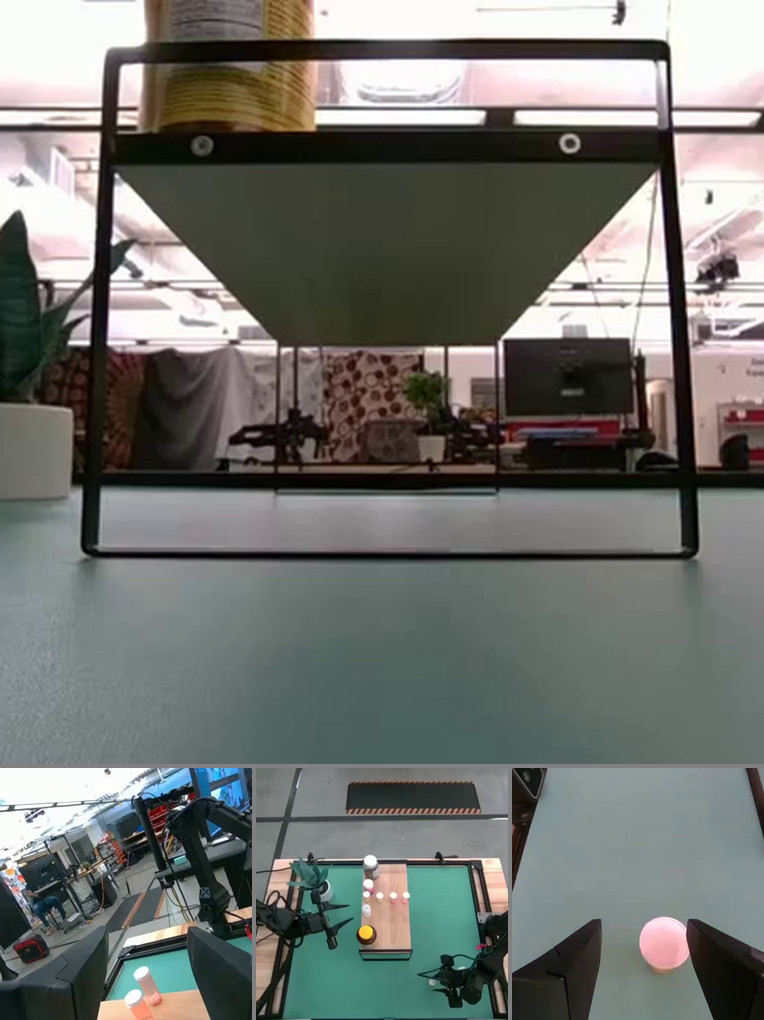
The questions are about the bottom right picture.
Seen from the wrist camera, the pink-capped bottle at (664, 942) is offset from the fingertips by 0.7cm right.
